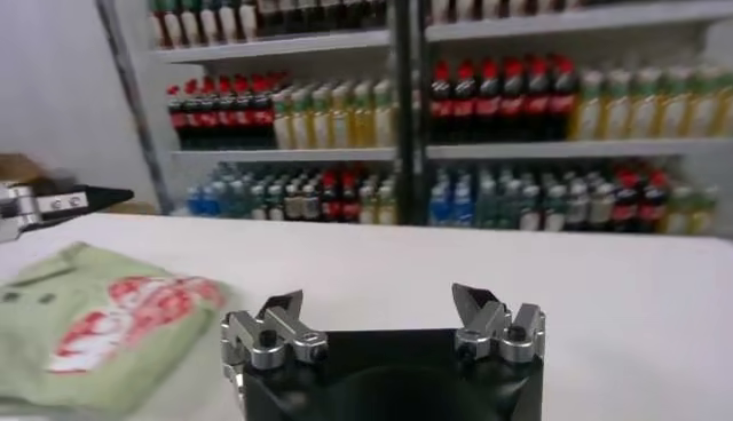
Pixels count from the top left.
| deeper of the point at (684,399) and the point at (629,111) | the point at (629,111) |
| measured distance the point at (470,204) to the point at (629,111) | 0.53 m |
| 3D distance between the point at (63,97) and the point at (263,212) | 1.76 m |
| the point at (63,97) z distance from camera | 2.26 m |
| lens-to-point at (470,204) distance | 1.29 m |
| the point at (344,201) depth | 1.39 m |
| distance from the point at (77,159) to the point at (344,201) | 2.10 m |
